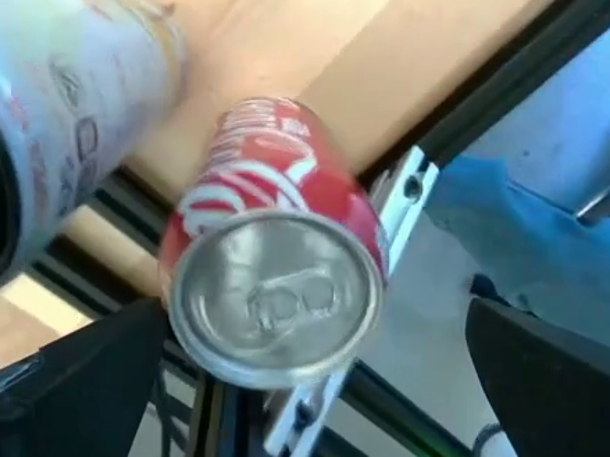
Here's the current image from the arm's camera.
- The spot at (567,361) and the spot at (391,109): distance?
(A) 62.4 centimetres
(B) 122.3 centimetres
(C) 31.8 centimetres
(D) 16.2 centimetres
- D
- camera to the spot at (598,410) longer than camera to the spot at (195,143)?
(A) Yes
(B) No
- B
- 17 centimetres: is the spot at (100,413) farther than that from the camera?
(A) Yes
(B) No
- B
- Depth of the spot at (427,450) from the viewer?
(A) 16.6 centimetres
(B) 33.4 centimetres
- B
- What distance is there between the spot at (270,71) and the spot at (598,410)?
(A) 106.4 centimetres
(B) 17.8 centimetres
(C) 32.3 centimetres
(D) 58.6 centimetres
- B
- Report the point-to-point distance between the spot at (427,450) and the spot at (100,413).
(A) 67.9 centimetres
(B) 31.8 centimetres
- B
